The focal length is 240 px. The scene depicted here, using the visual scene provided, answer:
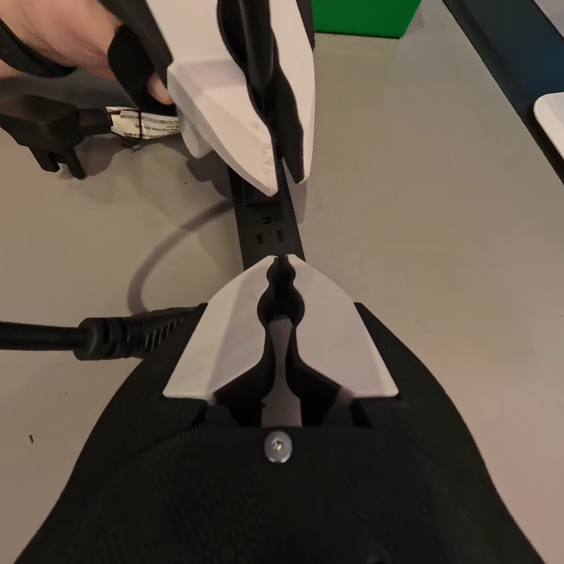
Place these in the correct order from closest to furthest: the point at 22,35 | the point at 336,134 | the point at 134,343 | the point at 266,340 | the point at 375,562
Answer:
the point at 375,562
the point at 266,340
the point at 134,343
the point at 22,35
the point at 336,134

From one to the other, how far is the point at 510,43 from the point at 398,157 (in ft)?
0.729

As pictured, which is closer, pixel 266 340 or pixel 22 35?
pixel 266 340

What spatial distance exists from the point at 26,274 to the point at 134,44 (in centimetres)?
15.4

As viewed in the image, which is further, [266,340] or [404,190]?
[404,190]

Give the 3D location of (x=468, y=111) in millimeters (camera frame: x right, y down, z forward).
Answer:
(178, -162, 225)

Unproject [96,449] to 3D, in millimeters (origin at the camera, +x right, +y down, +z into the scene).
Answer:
(-42, 38, 53)

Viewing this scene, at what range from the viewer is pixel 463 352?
15.9cm

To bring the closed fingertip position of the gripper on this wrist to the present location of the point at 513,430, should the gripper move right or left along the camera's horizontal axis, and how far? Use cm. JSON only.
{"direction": "right", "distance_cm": 14.5}

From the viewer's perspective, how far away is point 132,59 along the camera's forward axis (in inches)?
3.79

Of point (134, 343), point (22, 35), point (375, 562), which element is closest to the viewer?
point (375, 562)

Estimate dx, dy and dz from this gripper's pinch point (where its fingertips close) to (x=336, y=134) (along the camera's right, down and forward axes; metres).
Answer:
(0.049, -0.123, 0.061)

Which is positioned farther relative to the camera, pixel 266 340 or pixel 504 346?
pixel 504 346

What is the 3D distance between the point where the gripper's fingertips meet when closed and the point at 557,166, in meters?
0.275

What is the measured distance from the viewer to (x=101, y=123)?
16.7 cm

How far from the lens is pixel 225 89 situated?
0.287ft

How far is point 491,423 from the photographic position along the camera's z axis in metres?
0.147

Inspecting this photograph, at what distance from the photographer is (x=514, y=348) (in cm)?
16.2

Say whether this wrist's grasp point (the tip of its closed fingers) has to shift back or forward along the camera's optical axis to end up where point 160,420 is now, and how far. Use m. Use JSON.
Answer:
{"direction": "back", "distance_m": 0.087}

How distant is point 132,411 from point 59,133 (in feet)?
0.592

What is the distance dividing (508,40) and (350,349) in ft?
1.340

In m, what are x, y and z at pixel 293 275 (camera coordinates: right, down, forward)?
(0.006, -0.004, 0.120)

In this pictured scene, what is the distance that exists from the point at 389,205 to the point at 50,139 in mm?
234

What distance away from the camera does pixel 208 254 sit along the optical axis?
0.168 meters

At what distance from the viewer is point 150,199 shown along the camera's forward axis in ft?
0.580

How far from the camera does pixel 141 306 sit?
0.154 metres
